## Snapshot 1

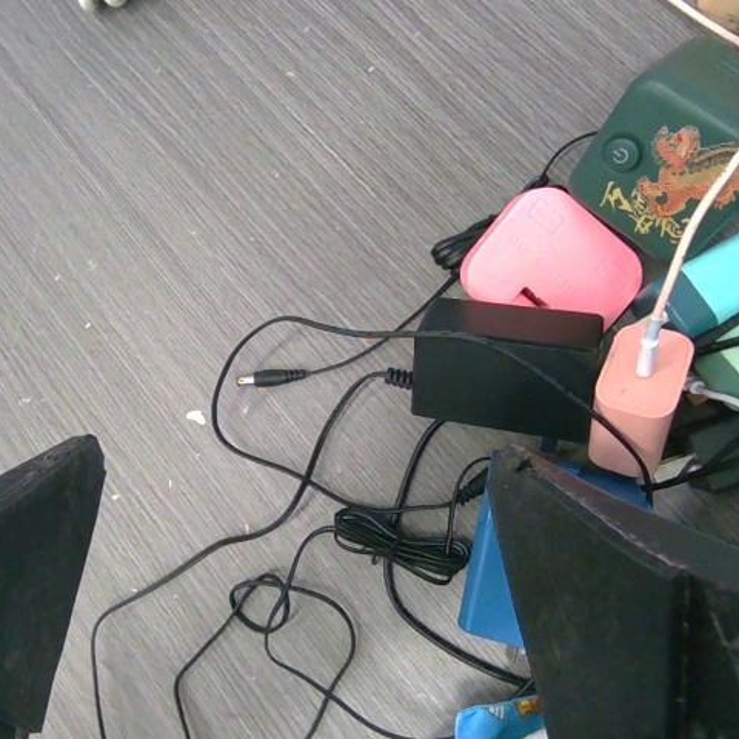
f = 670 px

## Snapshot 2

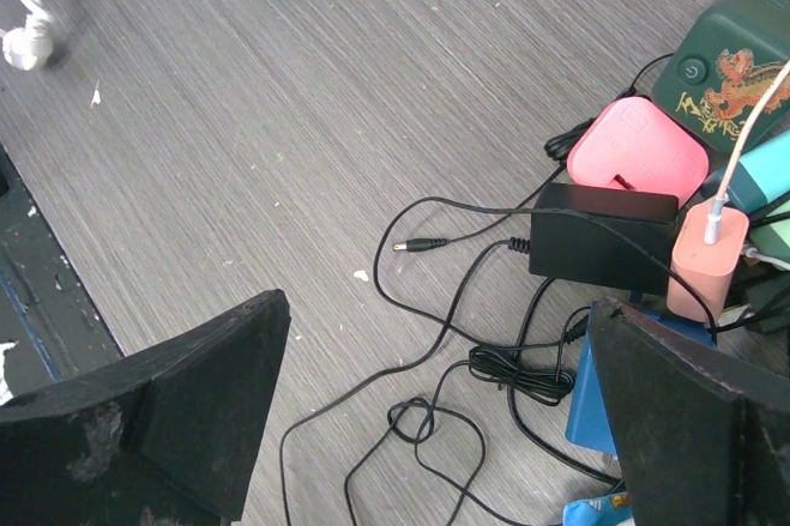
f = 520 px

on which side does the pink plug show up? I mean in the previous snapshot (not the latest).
right

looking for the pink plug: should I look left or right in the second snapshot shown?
right

